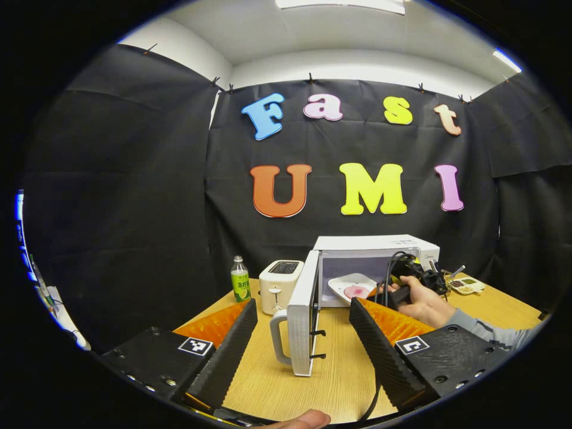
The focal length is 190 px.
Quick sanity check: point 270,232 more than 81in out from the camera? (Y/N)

N

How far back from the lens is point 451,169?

About 72.7cm

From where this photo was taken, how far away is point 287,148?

About 94.4cm

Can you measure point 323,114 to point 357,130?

About 21.7cm

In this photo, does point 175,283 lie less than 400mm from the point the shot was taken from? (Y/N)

N

